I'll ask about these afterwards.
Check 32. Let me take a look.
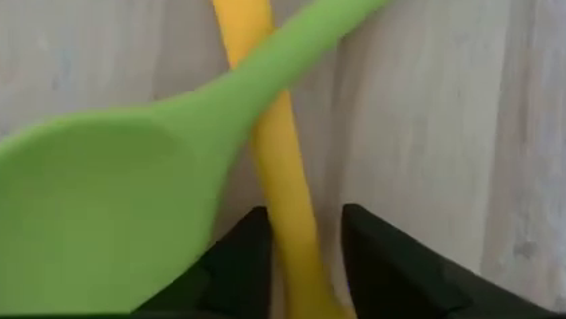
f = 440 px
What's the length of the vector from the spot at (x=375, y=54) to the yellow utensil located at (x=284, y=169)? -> Roughly 5 centimeters.
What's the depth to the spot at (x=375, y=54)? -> The spot at (x=375, y=54) sits about 12 centimeters away.
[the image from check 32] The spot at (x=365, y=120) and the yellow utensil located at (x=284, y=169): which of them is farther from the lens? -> I think the spot at (x=365, y=120).
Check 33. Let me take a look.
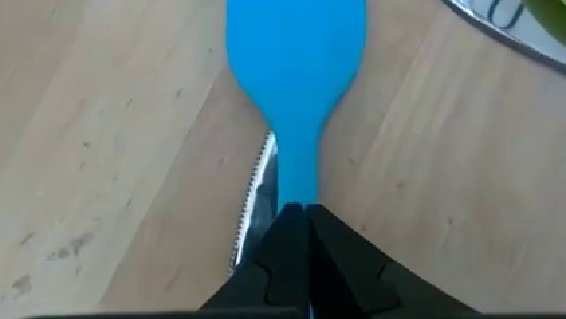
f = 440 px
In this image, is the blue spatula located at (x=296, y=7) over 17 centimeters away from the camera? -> nope
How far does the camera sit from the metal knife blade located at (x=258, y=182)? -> 11 centimeters.
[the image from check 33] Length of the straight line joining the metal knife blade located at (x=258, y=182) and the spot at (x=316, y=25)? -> About 4 centimeters.
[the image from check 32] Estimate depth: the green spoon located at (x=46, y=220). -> Roughly 9 centimeters from the viewpoint.
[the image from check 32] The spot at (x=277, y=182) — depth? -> About 9 centimeters from the camera.
